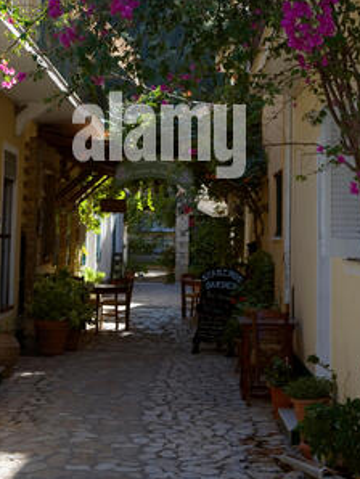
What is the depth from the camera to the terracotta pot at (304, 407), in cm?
563.3
